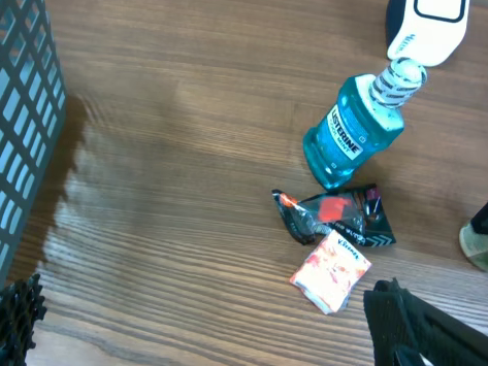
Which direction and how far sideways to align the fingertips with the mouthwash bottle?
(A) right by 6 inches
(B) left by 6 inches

(A)

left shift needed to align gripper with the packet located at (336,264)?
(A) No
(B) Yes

(A)

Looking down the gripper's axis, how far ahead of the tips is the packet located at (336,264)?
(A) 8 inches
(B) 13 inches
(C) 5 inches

(A)

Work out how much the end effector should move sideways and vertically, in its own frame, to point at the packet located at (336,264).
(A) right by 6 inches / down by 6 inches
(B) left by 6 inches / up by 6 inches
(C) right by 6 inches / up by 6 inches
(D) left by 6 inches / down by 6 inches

(A)

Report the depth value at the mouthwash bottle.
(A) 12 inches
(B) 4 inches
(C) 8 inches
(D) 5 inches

(A)

